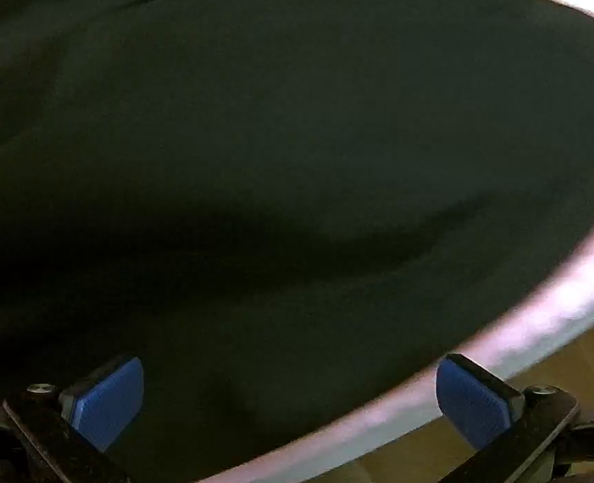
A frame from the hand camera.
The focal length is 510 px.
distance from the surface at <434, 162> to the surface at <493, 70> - 6 cm
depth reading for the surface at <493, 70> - 23 cm
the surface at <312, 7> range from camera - 23 cm
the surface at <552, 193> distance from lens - 22 cm
